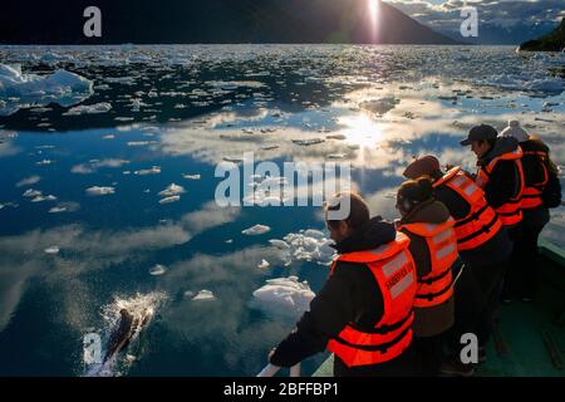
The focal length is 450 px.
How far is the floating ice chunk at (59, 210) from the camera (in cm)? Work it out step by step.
Edge pixels: (49, 210), (67, 209)
True span ≈ 31.0 cm
Span in pixels = √((67 - 49)² + (210 - 209)²) = 18 px
Distance from the camera = focal length × true span / span in pixels = 450 × 31.0 / 18 = 775.0 cm
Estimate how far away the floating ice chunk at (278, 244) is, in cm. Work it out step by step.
Edge pixels: (268, 240), (290, 247)
True span ≈ 32.1 cm
Span in pixels = √((290 - 268)² + (247 - 240)²) = 23 px
Distance from the camera = focal length × true span / span in pixels = 450 × 32.1 / 23 = 628.0 cm
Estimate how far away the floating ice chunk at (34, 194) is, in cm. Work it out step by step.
Edge pixels: (23, 193), (43, 198)
True span ≈ 39.1 cm
Span in pixels = √((43 - 23)² + (198 - 193)²) = 21 px
Distance from the camera = focal length × true span / span in pixels = 450 × 39.1 / 21 = 837.9 cm
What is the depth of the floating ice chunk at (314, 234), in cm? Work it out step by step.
Edge pixels: (304, 231), (325, 236)
True span ≈ 33.0 cm
Span in pixels = √((325 - 304)² + (236 - 231)²) = 22 px
Distance from the camera = focal length × true span / span in pixels = 450 × 33.0 / 22 = 675.0 cm
